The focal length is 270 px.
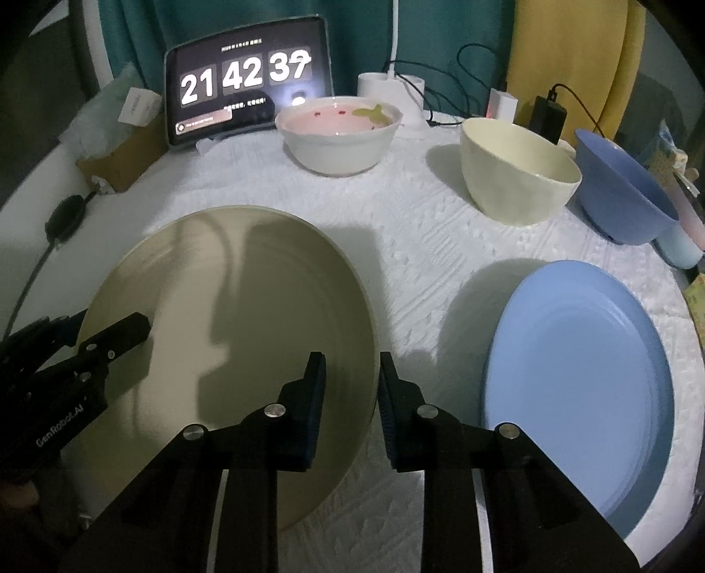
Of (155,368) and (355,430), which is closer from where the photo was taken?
(355,430)

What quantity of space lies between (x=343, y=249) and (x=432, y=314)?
75mm

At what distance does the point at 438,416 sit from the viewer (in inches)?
2.81

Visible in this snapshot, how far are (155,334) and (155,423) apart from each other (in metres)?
0.056

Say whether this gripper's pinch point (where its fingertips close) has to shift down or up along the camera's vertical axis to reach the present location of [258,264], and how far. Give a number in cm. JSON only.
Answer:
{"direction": "up", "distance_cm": 5.1}

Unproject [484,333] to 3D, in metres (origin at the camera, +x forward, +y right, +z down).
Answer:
(0.149, 0.082, 0.028)

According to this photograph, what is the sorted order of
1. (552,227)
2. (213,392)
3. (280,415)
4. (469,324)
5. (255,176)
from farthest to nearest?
1. (255,176)
2. (552,227)
3. (469,324)
4. (213,392)
5. (280,415)

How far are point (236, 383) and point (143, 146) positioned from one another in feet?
1.198

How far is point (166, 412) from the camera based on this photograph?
0.115 m

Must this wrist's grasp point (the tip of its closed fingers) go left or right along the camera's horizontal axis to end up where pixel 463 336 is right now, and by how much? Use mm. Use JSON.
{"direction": "right", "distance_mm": 66}

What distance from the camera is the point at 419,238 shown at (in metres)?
0.195

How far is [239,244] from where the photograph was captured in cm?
16.4

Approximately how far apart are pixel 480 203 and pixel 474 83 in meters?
0.268

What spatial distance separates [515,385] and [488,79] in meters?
0.425

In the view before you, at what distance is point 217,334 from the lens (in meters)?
0.141

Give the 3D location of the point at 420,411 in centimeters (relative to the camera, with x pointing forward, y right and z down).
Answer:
(7.4, 2.2, 3.7)

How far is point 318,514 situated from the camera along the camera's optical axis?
0.096 m

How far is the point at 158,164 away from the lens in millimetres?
295

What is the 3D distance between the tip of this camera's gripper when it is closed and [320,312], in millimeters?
30

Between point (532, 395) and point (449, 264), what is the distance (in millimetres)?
104

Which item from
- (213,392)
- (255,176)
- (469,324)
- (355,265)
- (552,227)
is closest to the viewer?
(213,392)

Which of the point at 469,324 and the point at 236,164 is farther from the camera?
the point at 236,164

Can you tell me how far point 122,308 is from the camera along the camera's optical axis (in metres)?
0.137

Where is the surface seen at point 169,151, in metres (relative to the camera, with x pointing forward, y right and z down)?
(0.316, -0.280, -0.211)

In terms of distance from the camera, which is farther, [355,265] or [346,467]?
[355,265]

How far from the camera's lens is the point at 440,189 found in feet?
0.761

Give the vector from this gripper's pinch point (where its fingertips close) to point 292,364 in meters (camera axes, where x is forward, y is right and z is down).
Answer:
(0.001, -0.029, 0.002)
